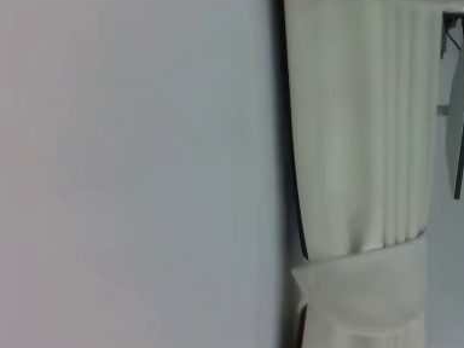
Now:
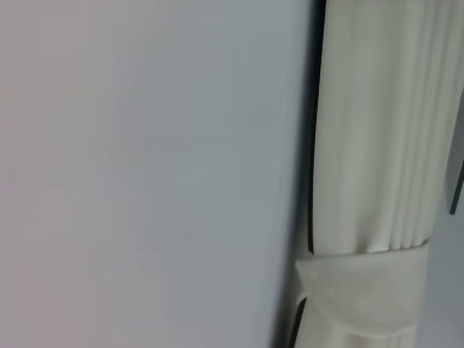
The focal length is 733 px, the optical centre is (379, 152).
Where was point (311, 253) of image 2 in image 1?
[305, 258]
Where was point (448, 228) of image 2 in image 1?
[457, 212]
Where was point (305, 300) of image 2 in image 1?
[305, 306]
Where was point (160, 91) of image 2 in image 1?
[105, 123]
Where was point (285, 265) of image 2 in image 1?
[282, 271]
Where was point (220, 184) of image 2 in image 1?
[191, 205]
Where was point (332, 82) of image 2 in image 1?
[302, 86]
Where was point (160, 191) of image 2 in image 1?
[121, 223]
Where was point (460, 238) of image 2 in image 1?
out of view
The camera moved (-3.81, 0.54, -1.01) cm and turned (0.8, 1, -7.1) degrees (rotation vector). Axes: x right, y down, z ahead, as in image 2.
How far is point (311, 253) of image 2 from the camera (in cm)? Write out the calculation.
Match in image 1: (305, 258)
Lens distortion: small
Corrected for the turn = (305, 258) rotated by (-0.8, -1, 7.1) degrees = (279, 258)
Disparity in x = 279 − 311 = -32 px
Pixels from centre = 279 − 379 = -100 px
Depth = (focal length × move right − pixels from centre × move ahead) / disparity = (733 × (-3.81) − (-100) × (-1.01)) / (-32) = (-2792.73 − 101) / (-32) = -2893.73 / (-32) = 90.4 cm
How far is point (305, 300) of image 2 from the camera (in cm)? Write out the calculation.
Match in image 1: (305, 306)
Lens distortion: small
Corrected for the turn = (305, 306) rotated by (-0.8, -1, 7.1) degrees = (273, 306)
Disparity in x = 273 − 305 = -32 px
Pixels from centre = 273 − 379 = -106 px
Depth = (focal length × move right − pixels from centre × move ahead) / disparity = (733 × (-3.81) − (-106) × (-1.01)) / (-32) = (-2792.73 − 107.06) / (-32) = -2899.79 / (-32) = 90.6 cm
